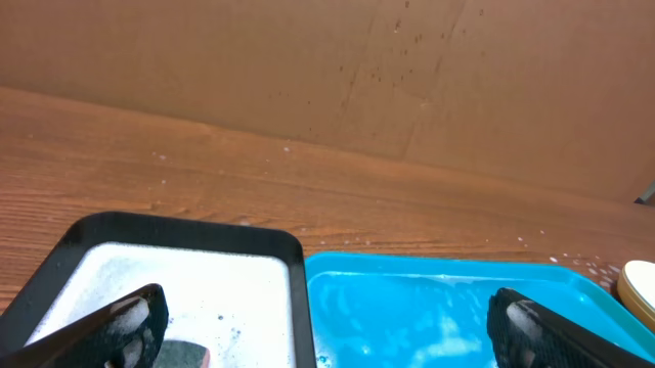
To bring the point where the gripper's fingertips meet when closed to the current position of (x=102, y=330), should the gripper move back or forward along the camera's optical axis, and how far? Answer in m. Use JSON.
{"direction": "back", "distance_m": 0.026}

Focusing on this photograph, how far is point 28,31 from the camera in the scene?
0.484 m

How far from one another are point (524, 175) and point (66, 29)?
0.899 meters

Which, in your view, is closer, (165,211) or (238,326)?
(238,326)

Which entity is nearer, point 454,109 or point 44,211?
point 44,211

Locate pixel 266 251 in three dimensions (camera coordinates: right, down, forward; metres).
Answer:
(-0.062, 0.065, 0.324)

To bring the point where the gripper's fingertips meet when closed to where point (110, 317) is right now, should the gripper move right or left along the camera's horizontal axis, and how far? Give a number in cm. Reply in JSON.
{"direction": "left", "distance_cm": 4.7}

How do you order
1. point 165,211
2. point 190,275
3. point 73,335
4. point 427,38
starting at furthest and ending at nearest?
point 427,38 > point 165,211 > point 190,275 > point 73,335

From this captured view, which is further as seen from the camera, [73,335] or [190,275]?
[190,275]

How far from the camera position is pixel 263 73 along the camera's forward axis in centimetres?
55.8

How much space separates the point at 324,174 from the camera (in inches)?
21.14

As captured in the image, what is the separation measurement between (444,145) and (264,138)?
362 mm

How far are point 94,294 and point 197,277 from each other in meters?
0.074

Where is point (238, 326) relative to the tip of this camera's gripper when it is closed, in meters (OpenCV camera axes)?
(-0.071, 0.078, 0.167)

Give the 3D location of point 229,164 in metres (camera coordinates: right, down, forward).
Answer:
(-0.147, -0.031, 0.486)

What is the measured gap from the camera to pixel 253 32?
524 mm

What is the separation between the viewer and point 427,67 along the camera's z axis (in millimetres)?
592

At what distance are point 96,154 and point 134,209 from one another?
0.413 feet

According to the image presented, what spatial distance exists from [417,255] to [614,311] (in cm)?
25.0

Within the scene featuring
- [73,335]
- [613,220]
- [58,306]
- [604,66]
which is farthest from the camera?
[613,220]

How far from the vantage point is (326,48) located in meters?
0.552

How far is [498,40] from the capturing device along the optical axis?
584 mm

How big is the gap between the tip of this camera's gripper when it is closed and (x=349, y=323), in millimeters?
221

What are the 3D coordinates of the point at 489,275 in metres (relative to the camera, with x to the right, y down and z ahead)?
(0.198, 0.112, 0.410)

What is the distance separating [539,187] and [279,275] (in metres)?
0.700

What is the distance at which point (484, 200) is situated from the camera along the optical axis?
0.611m

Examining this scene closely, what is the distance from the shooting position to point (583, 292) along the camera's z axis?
0.431 meters
